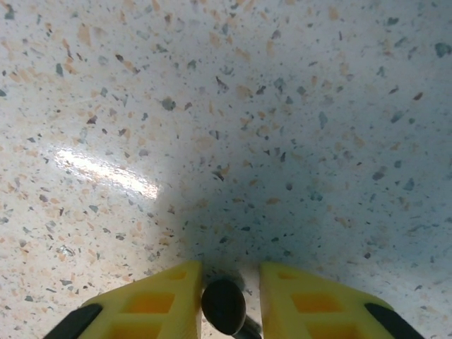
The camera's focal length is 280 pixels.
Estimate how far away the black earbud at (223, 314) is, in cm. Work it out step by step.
True size: about 1.2 cm
Edges: (209, 321), (245, 306)
Size in pixels = sqrt((245 - 209)^2 + (321 - 306)^2) = 39 px
Depth = focal length * true size / size in pixels = 280 * 1.2 / 39 = 8.6 cm
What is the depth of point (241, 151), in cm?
7.8
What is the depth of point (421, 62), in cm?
6.8
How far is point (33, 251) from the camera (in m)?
0.094
